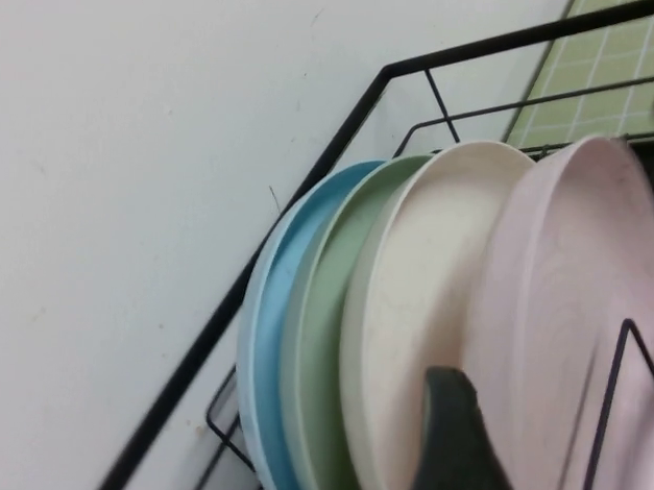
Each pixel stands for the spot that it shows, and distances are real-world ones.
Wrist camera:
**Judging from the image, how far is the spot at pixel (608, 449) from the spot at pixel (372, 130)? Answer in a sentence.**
distance from the spot at pixel (608, 449) to the spot at pixel (372, 130) is roughly 0.276 m

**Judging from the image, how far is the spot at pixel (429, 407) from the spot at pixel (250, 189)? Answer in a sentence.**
distance from the spot at pixel (429, 407) to the spot at pixel (250, 189) is roughly 0.304 m

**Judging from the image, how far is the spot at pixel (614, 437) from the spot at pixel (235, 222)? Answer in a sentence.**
distance from the spot at pixel (614, 437) to the spot at pixel (235, 222) is roughly 0.228 m

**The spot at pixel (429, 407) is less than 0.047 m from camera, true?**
No

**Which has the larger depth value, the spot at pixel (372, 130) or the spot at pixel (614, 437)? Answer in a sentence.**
Of the spot at pixel (372, 130) and the spot at pixel (614, 437), the more remote from the camera is the spot at pixel (372, 130).

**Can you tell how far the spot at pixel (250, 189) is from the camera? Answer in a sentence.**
The distance between the camera and the spot at pixel (250, 189) comes out to 0.386 m.

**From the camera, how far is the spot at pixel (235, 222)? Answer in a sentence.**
The distance from the camera to the spot at pixel (235, 222) is 0.377 m.

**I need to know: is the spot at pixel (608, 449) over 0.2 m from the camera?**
Yes

